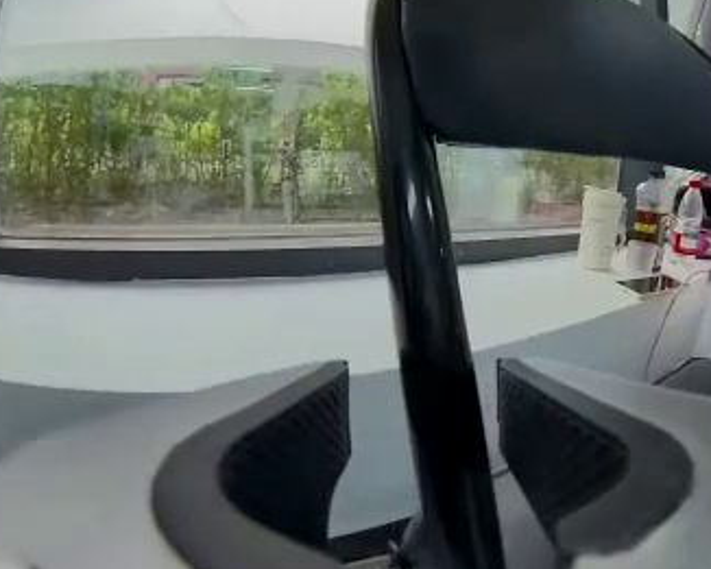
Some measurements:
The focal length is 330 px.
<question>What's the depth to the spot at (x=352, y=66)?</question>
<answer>527 mm</answer>
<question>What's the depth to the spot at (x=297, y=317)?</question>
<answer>463 mm</answer>
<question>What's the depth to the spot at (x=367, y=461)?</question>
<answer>316 mm</answer>
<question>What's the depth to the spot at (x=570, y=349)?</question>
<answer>426 mm</answer>
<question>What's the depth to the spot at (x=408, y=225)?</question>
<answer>94 mm</answer>
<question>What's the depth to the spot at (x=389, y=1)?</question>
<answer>97 mm</answer>
